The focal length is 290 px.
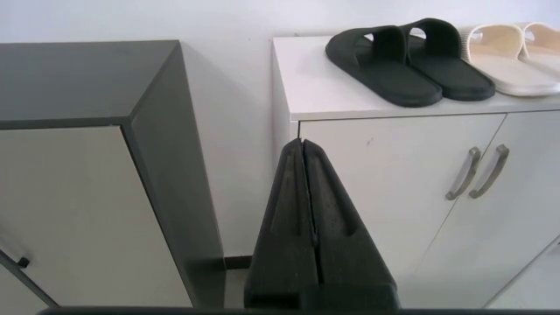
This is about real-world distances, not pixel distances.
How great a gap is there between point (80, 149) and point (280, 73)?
0.242m

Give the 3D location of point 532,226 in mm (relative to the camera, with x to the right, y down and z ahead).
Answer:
(405, 103, 452)

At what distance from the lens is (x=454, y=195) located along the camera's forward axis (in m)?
0.375

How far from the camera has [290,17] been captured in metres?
0.466

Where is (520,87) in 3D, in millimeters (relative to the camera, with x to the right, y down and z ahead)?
(271, -84, 317)

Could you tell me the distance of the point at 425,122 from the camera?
0.990 ft

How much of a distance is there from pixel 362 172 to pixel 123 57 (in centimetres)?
37.0

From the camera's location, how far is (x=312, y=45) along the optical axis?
449mm

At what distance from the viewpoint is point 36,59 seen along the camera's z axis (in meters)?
0.401

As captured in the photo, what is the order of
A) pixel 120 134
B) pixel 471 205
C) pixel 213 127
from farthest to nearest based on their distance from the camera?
pixel 213 127 → pixel 471 205 → pixel 120 134

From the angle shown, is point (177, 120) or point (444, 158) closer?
point (444, 158)

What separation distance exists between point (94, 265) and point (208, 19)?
423 mm

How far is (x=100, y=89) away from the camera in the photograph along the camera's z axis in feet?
1.085

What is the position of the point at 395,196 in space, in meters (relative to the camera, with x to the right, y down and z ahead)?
(0.152, 0.046, 0.375)

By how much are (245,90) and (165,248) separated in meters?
0.306

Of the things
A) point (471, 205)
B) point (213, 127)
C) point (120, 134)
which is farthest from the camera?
point (213, 127)

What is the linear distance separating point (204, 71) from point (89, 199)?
284 mm

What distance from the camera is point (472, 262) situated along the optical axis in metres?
0.518

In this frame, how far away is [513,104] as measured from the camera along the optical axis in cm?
29.9

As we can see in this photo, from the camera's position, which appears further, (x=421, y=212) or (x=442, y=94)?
(x=421, y=212)

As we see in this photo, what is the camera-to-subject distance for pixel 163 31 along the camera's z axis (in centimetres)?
46.5

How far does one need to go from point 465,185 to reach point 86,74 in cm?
50.5

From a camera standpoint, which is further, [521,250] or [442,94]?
[521,250]
